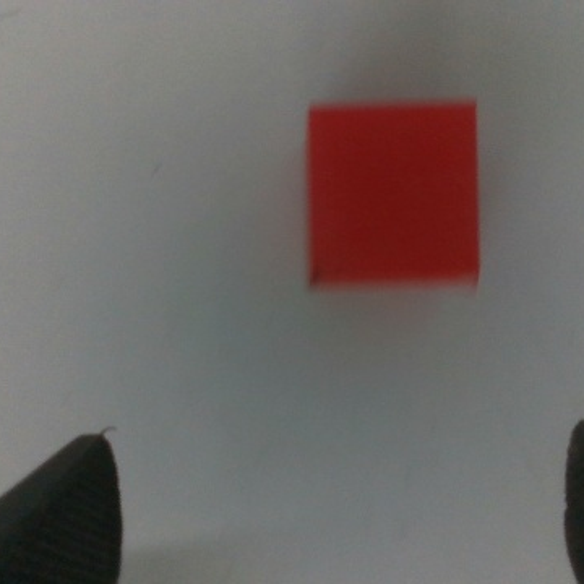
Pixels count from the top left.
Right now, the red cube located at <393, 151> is twelve centimetres from the gripper tips.
